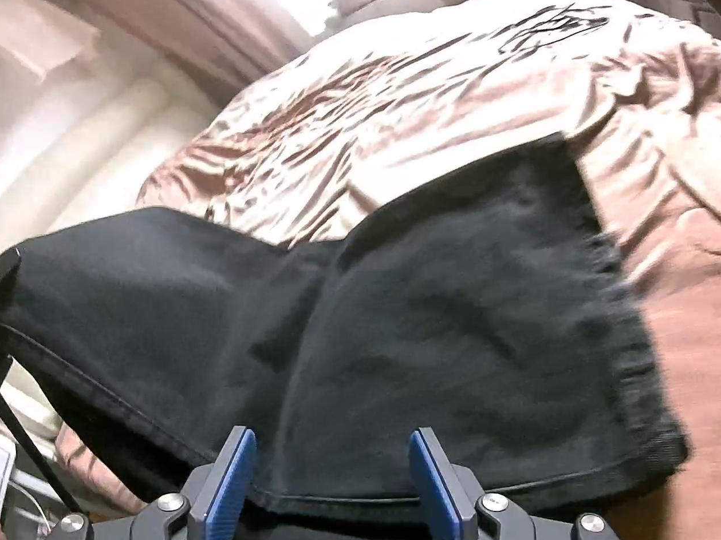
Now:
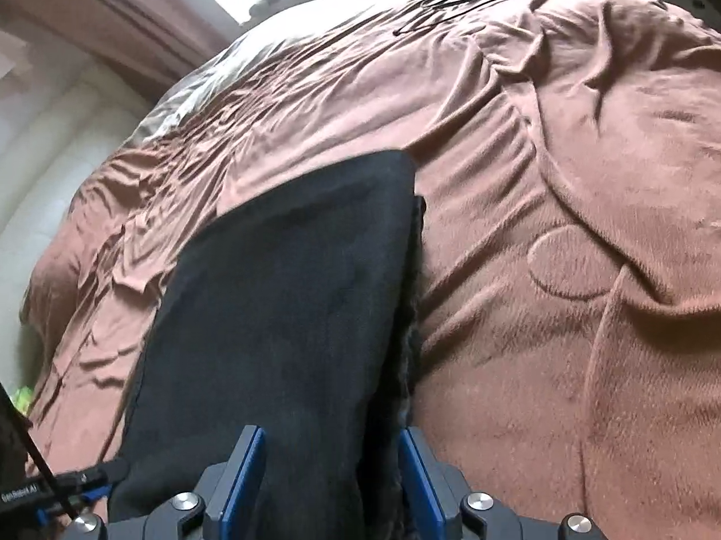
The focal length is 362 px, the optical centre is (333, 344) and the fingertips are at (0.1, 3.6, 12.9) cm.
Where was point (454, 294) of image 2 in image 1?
[637, 250]
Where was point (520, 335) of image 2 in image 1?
[688, 274]
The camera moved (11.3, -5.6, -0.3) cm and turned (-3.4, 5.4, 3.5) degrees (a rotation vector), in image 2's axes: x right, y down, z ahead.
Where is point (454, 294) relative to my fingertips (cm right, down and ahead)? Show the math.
Match in image 1: (637, 250)
Lens distortion: too large to triangulate
Depth ~ 20.1 cm
Right of the camera ~ 7.1 cm
Down from the camera ~ -2.9 cm
Offset = (right, down, depth) - fingertips = (7.1, -2.9, 20.1) - (0.1, 3.6, 12.9) = (7.0, -6.5, 7.2) cm
Is that point where the fingertips would close? no
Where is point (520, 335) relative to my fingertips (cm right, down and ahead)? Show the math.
Match in image 1: (688, 274)
Lens distortion: too large to triangulate
Depth ~ 17.0 cm
Right of the camera ~ 9.7 cm
Down from the camera ~ -0.4 cm
Offset = (right, down, depth) - fingertips = (9.7, -0.4, 17.0) - (0.1, 3.6, 12.9) = (9.6, -4.0, 4.1) cm
Is that point where the fingertips would close? no
